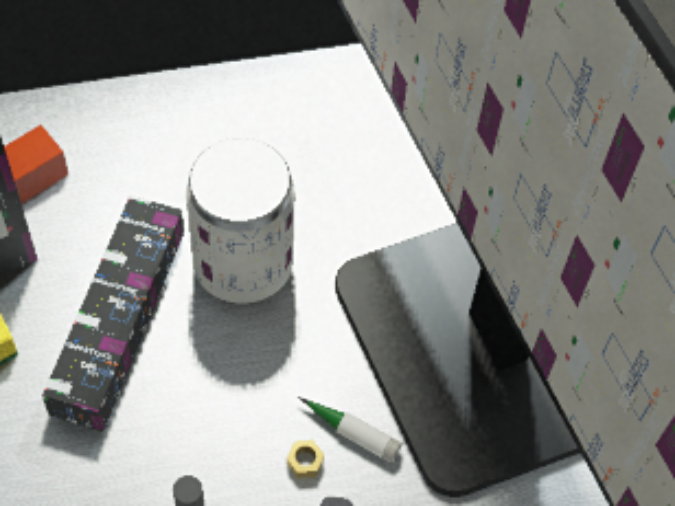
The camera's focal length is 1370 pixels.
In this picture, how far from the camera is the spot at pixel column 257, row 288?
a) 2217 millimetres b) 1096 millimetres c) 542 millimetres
b
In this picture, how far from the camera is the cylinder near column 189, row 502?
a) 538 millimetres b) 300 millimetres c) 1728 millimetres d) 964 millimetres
d
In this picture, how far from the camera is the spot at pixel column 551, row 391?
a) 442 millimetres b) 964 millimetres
b
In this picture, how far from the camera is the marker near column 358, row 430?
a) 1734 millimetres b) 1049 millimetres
b
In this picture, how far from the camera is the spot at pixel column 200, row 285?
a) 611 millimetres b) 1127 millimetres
b
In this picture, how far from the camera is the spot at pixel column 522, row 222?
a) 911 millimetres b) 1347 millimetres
a
